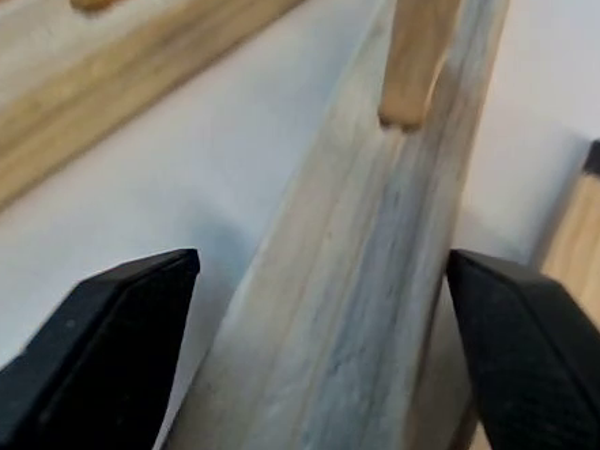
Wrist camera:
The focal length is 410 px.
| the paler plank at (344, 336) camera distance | 3.2 inches. |
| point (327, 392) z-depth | 3.0 inches. |
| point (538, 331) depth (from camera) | 2.3 inches. |
